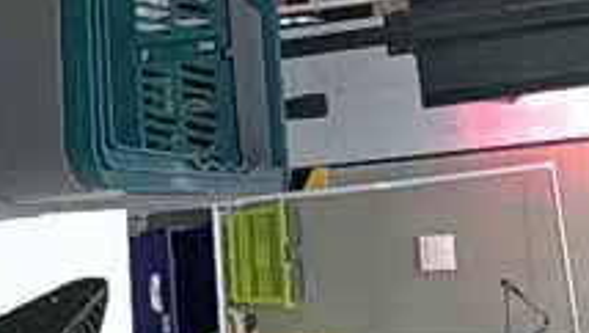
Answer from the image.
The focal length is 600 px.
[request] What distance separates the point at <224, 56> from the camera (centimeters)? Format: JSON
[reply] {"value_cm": 52.5}
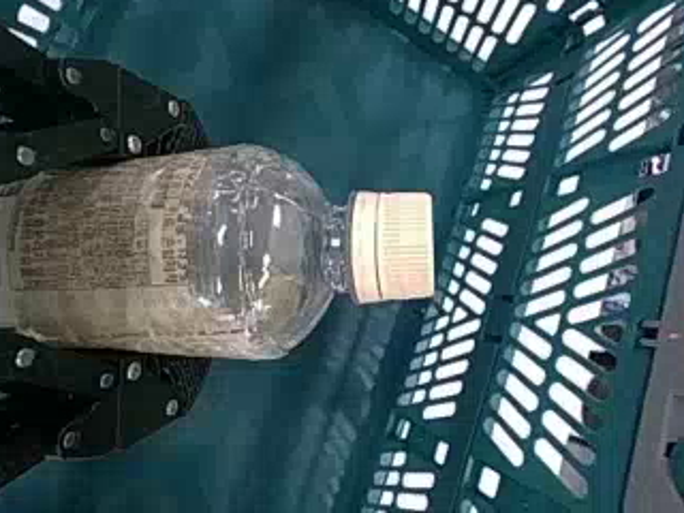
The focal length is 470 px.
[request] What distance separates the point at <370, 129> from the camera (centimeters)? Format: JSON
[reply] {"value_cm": 36.6}
